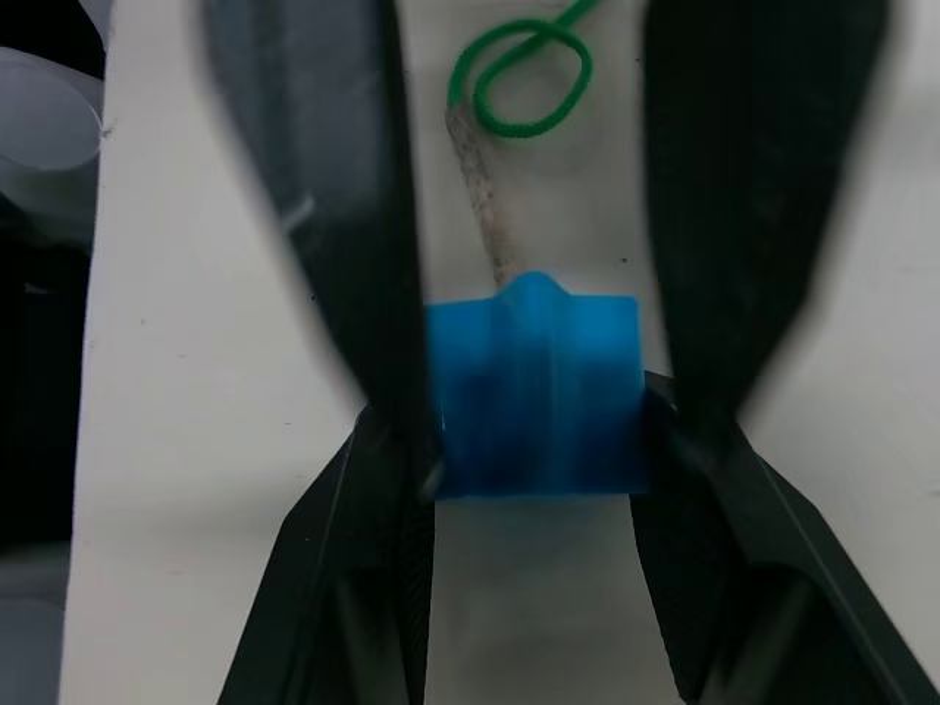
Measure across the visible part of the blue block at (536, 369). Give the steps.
Real span ≈ 3.0 cm
Opposite edges: (532, 272), (542, 496)
Apparent span = sqrt((542 - 532)^2 + (496 - 272)^2) = 224 px
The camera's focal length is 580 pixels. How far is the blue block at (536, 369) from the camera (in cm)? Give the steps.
Distance = focal length * real span / apparent span = 580 * 3.0 / 224 = 7.8 cm
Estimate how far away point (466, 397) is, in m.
0.078
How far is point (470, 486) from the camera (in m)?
0.077
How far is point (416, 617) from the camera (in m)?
0.071
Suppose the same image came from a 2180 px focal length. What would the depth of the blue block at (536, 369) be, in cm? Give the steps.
Distance = focal length * real span / apparent span = 2180 * 3.0 / 224 = 29.2 cm
